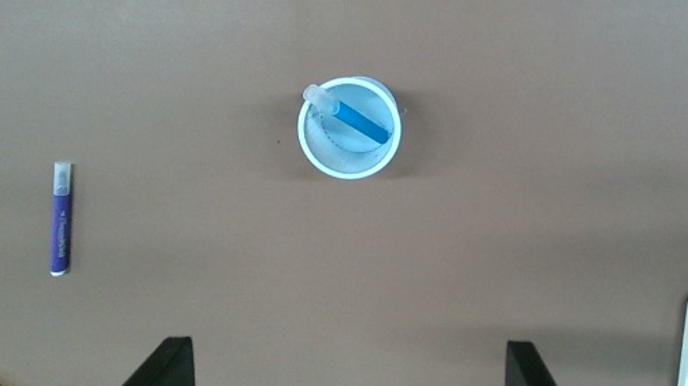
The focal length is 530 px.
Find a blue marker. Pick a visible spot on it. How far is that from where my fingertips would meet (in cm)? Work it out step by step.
Where the fingertips would meet: at (354, 353), depth ≈ 16.4 cm
Blue marker: at (62, 219), depth ≈ 58.4 cm
Ahead = object depth − fingertip depth = 58.4 − 16.4 = 42.0 cm
Right of the fingertips ≈ -35.3 cm
Down from the fingertips ≈ 0.6 cm
Straight-line distance = √(ahead² + right² + down²) = √(42.0² + (-35.3)² + 0.6²) = 54.9 cm
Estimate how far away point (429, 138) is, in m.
0.56
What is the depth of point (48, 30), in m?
0.55
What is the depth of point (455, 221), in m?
0.57
